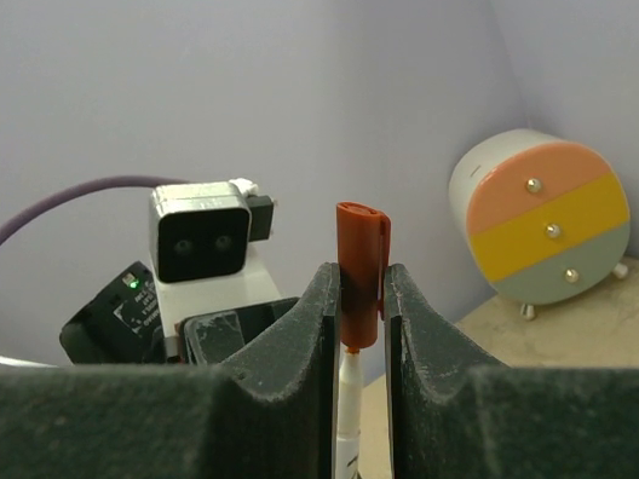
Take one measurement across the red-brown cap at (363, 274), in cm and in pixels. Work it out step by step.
Actual span ~ 4.1 cm
Edges: (363, 206), (363, 347)
Apparent span = 347 - 206 = 141 px
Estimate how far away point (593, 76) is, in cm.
75.9
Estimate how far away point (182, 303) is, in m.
0.242
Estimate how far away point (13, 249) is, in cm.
66.0
